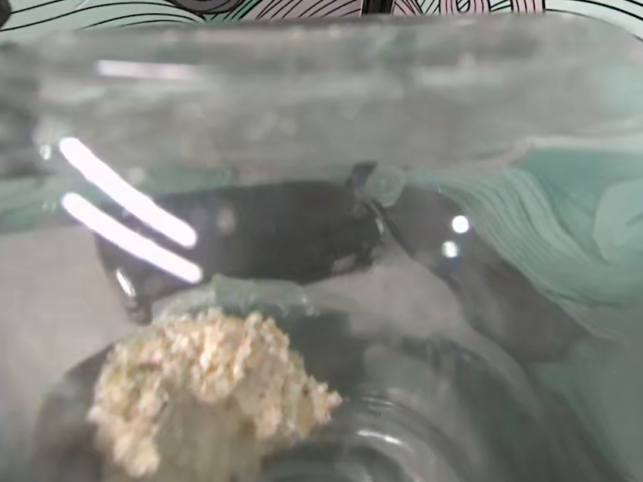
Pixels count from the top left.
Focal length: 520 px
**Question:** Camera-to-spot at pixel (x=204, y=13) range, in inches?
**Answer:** 23.3 in

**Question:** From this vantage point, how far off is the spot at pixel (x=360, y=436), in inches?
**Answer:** 3.0 in

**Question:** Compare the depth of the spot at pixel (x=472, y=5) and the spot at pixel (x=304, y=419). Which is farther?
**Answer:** the spot at pixel (x=472, y=5)

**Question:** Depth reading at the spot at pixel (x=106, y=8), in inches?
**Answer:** 21.4 in

